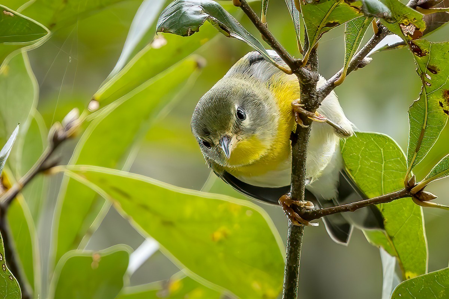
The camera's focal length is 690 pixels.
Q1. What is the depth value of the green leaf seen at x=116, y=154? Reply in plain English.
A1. The z-distance from the camera to the green leaf seen at x=116, y=154 is 0.216 metres.

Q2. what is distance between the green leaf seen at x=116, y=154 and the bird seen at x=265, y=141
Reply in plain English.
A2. The distance from the green leaf seen at x=116, y=154 to the bird seen at x=265, y=141 is 0.049 metres.

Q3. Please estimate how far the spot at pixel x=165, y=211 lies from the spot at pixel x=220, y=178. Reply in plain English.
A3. Measured in 3D, the distance from the spot at pixel x=165, y=211 to the spot at pixel x=220, y=178 is 0.040 metres.

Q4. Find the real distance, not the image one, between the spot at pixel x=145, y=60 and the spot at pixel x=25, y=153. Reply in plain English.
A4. The vector from the spot at pixel x=145, y=60 to the spot at pixel x=25, y=153 has a length of 0.050 metres.

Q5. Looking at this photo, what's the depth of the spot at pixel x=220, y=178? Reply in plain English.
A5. Looking through the camera, the spot at pixel x=220, y=178 is about 0.227 metres away.

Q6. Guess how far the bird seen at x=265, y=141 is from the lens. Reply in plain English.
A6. The z-distance from the camera to the bird seen at x=265, y=141 is 0.199 metres.

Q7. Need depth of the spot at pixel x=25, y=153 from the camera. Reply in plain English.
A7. The spot at pixel x=25, y=153 sits 0.210 metres from the camera.

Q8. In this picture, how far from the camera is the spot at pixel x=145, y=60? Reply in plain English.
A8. The spot at pixel x=145, y=60 has a depth from the camera of 0.191 metres.

